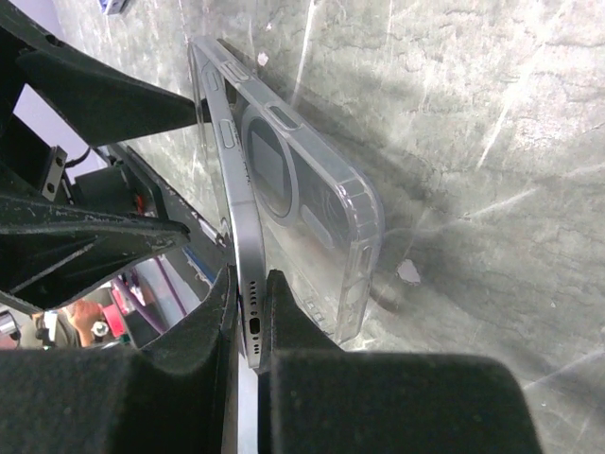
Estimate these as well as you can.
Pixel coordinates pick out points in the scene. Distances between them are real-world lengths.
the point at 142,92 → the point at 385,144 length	147 millimeters.
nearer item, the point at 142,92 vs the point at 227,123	The point at 227,123.
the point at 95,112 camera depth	222 millimeters.
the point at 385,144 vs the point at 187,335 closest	The point at 187,335.
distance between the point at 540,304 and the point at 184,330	90 millimeters.
